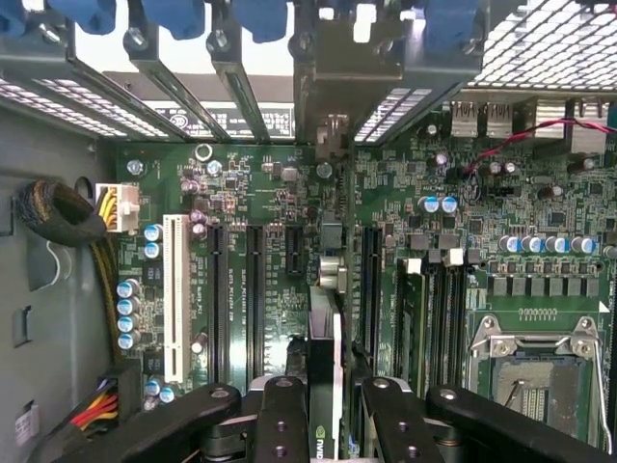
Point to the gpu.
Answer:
(324, 386)

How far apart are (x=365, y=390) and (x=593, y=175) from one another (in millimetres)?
192

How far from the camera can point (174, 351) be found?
19.5cm

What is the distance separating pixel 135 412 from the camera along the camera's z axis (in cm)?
19.5

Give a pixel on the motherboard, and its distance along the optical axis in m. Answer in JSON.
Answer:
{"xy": [261, 204], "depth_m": 0.204}

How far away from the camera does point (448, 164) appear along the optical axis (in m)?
0.204

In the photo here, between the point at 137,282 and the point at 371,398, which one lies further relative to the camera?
the point at 137,282

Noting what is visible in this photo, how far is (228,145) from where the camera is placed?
202 millimetres

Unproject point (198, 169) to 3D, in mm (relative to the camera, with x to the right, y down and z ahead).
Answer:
(-58, -35, 202)

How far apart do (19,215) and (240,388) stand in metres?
0.134

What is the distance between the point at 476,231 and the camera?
20.7 cm

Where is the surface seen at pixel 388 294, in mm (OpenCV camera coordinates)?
(45, 32, 208)

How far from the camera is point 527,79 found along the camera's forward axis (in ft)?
0.514

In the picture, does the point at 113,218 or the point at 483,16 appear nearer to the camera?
the point at 483,16

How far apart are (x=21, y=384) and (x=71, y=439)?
0.107ft

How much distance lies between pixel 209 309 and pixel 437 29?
169 millimetres

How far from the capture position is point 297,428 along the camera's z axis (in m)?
0.082

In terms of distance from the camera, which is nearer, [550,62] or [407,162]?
[550,62]

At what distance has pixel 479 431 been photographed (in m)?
0.087
